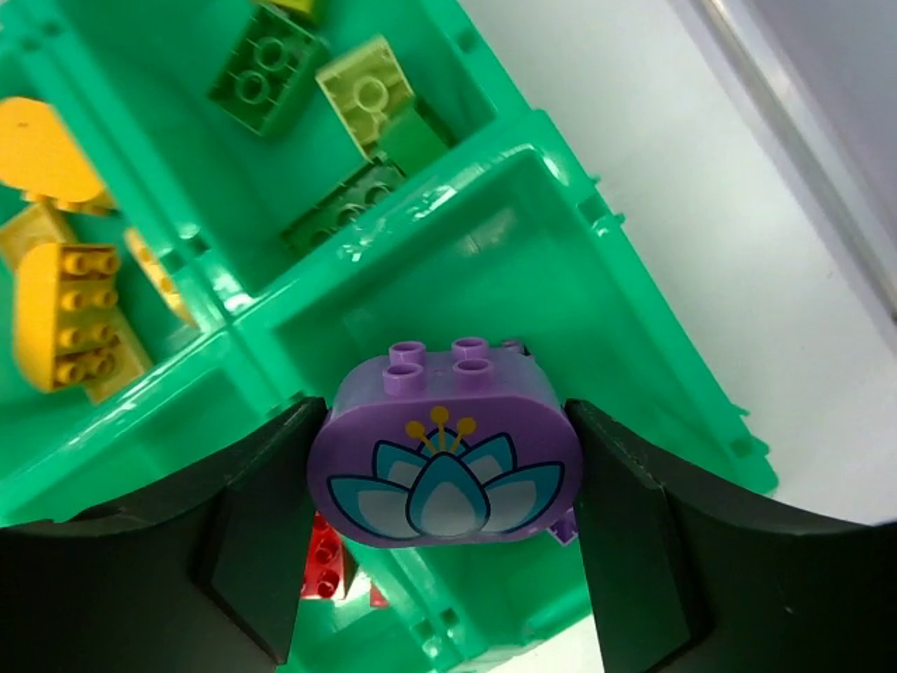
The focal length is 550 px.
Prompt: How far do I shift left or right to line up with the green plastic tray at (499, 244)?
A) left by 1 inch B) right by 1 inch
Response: B) right by 1 inch

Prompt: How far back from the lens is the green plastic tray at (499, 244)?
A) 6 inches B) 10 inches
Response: B) 10 inches

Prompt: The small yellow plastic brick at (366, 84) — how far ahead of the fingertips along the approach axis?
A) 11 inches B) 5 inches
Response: B) 5 inches

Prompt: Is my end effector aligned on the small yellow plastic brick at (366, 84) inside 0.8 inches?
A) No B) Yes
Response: A) No

